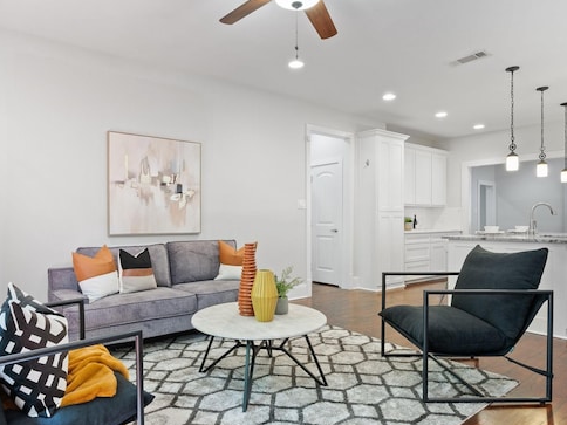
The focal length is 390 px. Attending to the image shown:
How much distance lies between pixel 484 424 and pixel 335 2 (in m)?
2.85

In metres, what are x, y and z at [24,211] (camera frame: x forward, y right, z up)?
(3.16, -2.25, 0.01)

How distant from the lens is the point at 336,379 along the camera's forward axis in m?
2.54

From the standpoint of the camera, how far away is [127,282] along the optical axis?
10.4ft

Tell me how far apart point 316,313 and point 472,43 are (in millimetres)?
2873

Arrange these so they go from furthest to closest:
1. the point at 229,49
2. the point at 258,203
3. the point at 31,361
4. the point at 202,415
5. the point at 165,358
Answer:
the point at 258,203, the point at 229,49, the point at 165,358, the point at 202,415, the point at 31,361

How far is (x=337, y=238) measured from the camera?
20.6ft

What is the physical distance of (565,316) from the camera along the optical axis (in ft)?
12.1

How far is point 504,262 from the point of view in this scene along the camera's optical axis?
260cm

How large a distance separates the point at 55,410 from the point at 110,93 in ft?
10.5

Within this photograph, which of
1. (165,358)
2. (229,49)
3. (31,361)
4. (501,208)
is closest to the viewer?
(31,361)

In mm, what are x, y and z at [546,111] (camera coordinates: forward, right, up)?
(6029, 3801, 1458)

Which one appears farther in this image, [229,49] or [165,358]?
[229,49]

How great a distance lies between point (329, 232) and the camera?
21.0 feet

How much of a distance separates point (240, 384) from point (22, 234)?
2.29 meters

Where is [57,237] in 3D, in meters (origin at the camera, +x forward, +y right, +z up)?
(3.33, -2.05, -0.22)

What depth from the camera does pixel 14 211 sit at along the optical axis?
311cm

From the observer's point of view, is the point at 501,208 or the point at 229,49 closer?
the point at 229,49

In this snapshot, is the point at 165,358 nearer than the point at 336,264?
Yes

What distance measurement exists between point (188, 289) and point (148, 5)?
7.63 ft

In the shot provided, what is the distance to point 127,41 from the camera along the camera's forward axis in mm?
3417

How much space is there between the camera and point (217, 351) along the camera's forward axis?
302 centimetres

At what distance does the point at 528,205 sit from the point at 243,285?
900 centimetres
